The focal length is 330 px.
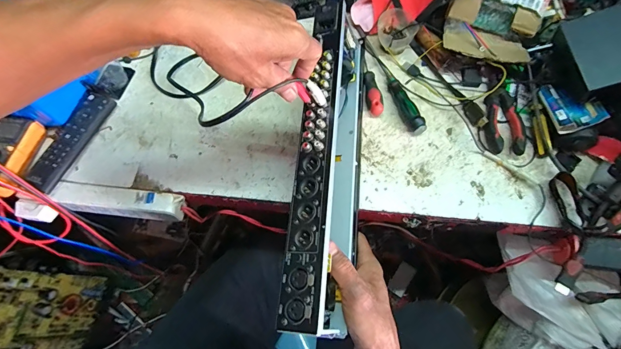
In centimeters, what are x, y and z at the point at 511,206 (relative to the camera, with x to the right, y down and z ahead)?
(27.0, 4.3, 43.7)

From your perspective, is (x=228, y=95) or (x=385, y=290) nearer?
(x=385, y=290)

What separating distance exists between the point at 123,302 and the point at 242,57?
761 millimetres

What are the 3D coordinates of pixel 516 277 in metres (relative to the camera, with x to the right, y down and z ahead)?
(0.314, 0.157, 0.497)

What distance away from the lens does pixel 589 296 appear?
17.69 inches

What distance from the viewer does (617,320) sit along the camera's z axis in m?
0.469

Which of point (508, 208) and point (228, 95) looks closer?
point (508, 208)

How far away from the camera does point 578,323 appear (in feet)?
1.521

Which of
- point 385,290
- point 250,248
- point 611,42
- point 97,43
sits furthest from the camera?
point 250,248

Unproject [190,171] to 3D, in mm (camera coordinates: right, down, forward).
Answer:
(-172, -4, 479)

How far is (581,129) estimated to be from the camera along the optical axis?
429 mm

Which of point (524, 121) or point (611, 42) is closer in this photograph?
point (611, 42)

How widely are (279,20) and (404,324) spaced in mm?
547

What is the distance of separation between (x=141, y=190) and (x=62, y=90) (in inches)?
7.97

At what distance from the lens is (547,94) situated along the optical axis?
461 mm

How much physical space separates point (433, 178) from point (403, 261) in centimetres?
43.1

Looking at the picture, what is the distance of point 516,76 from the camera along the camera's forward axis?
0.502 meters

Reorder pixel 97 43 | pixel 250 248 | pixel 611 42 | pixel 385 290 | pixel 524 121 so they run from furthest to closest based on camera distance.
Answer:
pixel 250 248 > pixel 524 121 > pixel 611 42 > pixel 385 290 > pixel 97 43

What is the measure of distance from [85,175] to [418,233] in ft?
2.098

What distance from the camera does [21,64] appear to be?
233 millimetres

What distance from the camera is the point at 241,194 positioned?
463 mm

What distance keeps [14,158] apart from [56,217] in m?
0.096

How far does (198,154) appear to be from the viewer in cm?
49.1
